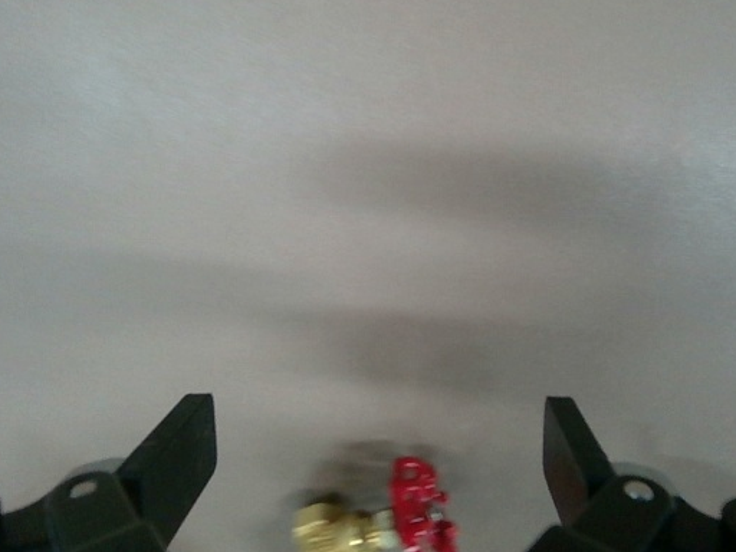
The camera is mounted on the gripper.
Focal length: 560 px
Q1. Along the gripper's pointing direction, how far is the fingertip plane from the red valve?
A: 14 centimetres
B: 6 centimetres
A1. B

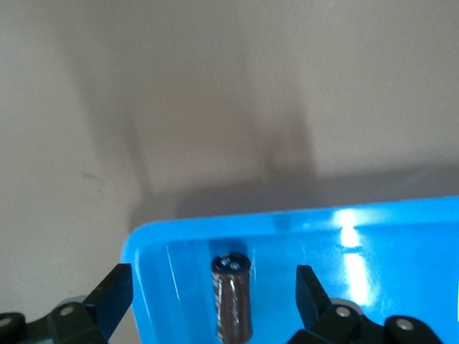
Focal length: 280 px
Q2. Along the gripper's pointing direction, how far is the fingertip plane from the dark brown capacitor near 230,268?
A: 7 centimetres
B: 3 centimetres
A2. B

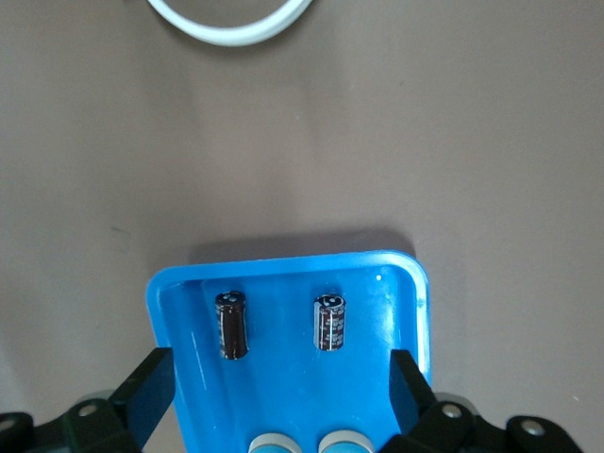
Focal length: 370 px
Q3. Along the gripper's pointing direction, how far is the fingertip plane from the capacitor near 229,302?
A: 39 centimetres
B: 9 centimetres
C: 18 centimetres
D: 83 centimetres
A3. C

